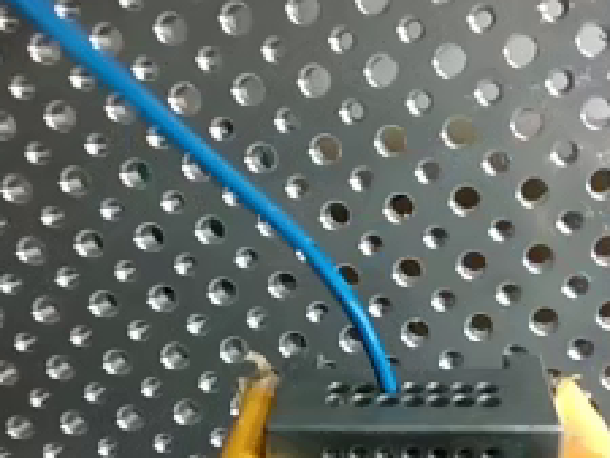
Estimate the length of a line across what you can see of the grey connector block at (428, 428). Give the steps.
Actual size ≈ 4.0 cm
Opposite edges: (266, 435), (558, 423)
Size in the image = √((558 - 266)² + (435 - 423)²) = 292 px
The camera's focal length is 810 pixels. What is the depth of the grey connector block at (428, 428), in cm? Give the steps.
Distance from the camera = focal length · actual size / size in the image = 810 · 4.0 / 292 = 11.1 cm
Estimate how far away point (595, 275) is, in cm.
24.5
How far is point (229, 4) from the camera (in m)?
0.236
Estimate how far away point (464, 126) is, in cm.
24.1
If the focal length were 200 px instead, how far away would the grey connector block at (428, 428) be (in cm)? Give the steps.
Distance from the camera = focal length · actual size / size in the image = 200 · 4.0 / 292 = 2.7 cm
